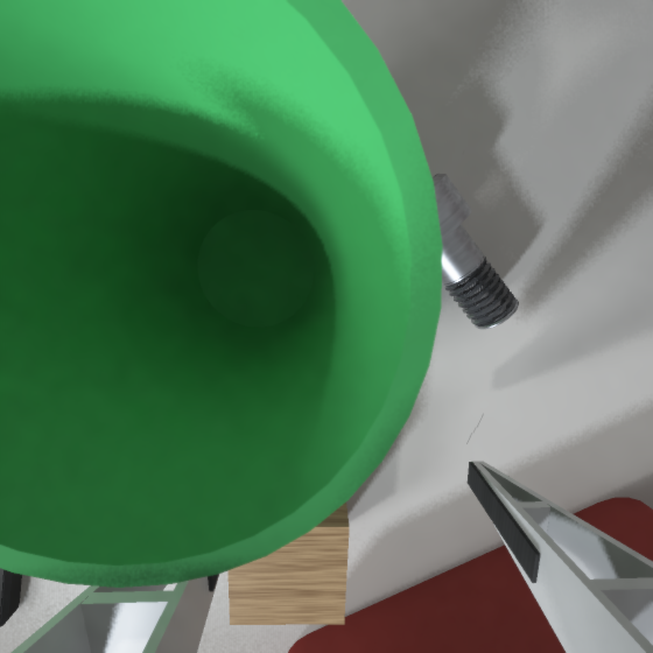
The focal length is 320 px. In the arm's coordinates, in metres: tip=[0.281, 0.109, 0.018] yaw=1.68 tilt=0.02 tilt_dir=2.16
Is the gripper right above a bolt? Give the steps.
Bolt: pixel (469, 264)
Going straight down, the gripper lands at: (347, 424)
Gap right in the picture: about 0.035 m
Gap up in the picture: about 0.063 m
Picture right, in the arm's axes = (cos(yaw), sin(yaw)) = (cos(1.68), sin(1.68)) = (-0.109, 0.994)
Picture up, in the arm's axes = (-sin(yaw), cos(yaw)) = (-0.994, -0.109)
Move = gap right * picture right + gap up * picture up = 0.035 * (-0.109, 0.994) + 0.063 * (-0.994, -0.109) = (-0.066, 0.028) m
Goal = tip + move = (0.281, 0.109) + (-0.066, 0.028) = (0.215, 0.137) m
Distance to move = sqrt((-0.066)^2 + 0.028^2) = 0.072 m
Lined up (within 0.02 m)? 0.072 >= 0.02, so no
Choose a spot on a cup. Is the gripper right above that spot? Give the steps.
Cup: pixel (201, 280)
Going straight down, the gripper lands at: (347, 424)
Gap right in the picture: about -0.052 m
Gap up in the picture: about 0.058 m
Picture right, in the arm's axes = (cos(yaw), sin(yaw)) = (cos(1.68), sin(1.68)) = (-0.109, 0.994)
Picture up, in the arm's axes = (-sin(yaw), cos(yaw)) = (-0.994, -0.109)
Move = gap right * picture right + gap up * picture up = -0.052 * (-0.109, 0.994) + 0.058 * (-0.994, -0.109) = (-0.052, -0.058) m
Goal = tip + move = (0.281, 0.109) + (-0.052, -0.058) = (0.229, 0.051) m
Distance to move = sqrt((-0.052)^2 + (-0.058)^2) = 0.078 m
Lined up (within 0.02 m)? 0.078 >= 0.02, so no
